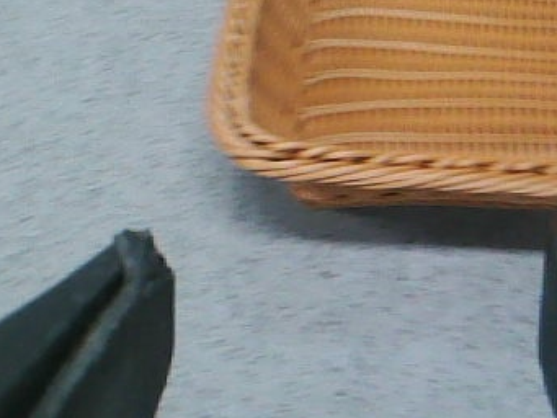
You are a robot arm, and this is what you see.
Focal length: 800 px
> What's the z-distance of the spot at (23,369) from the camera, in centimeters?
8.1
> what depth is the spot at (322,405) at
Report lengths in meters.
0.314
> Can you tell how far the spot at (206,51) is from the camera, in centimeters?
42.4
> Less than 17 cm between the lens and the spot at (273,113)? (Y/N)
N
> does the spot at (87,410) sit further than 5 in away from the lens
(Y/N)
N
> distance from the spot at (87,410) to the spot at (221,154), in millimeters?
297
